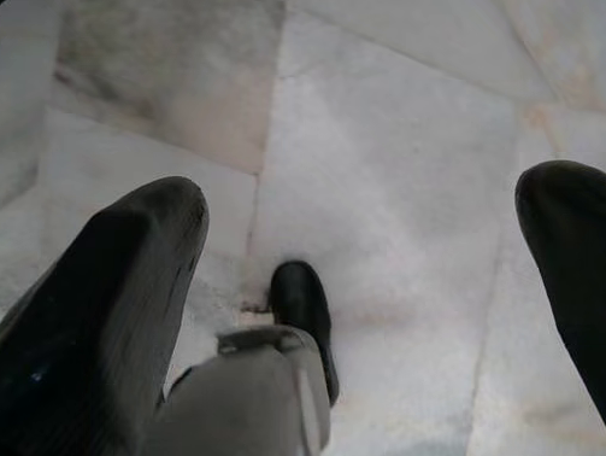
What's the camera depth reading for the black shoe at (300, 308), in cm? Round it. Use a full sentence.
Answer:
The camera sees the black shoe at (300, 308) at a depth of 61 cm.
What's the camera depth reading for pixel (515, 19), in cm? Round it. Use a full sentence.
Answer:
The camera sees pixel (515, 19) at a depth of 63 cm.
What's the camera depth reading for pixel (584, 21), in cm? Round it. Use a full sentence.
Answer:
The camera sees pixel (584, 21) at a depth of 63 cm.
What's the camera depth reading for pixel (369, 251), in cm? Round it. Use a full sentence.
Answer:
The camera sees pixel (369, 251) at a depth of 65 cm.
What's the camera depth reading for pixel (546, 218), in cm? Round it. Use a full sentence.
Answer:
The camera sees pixel (546, 218) at a depth of 9 cm.
